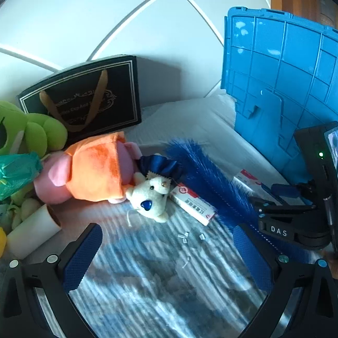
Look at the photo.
How far off is the black gift box at x=86, y=96 from whoever took this picture? In cm, please. Answer: 28.1 cm
between the spot at x=96, y=71 and the small white bear at x=152, y=197 which is further from camera Answer: The spot at x=96, y=71
Ranking the spot at x=298, y=233 and the spot at x=179, y=194 by distance from the camera, which comes out farther? Answer: The spot at x=179, y=194
Tell me how far into the scene the spot at x=232, y=225 sits, measured from the camera. In cm, please. Answer: 20.4 cm
Please tell me the depth of the spot at x=94, y=214 as seen from the camera. In cm, please. Answer: 21.7 cm
If I'm looking through this camera, how far away is the spot at x=124, y=162? In cm, please. Answer: 20.5 cm
Given 10 cm, is the spot at x=198, y=276 nearer the camera than that? Answer: No
